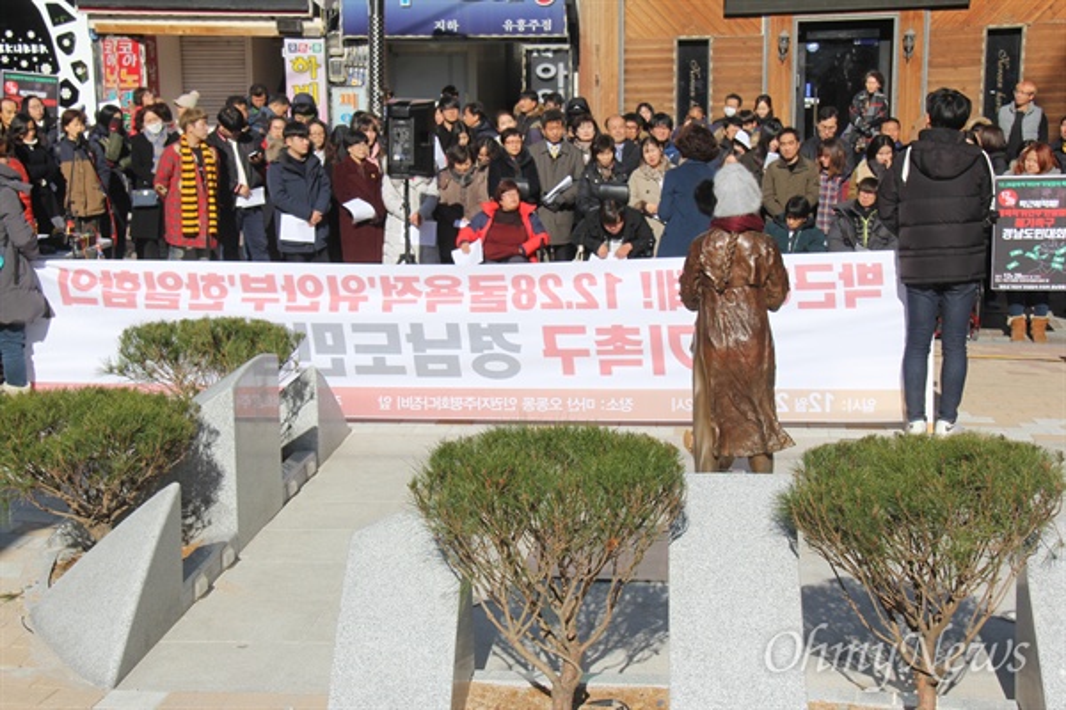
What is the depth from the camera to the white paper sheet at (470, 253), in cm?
1184.4
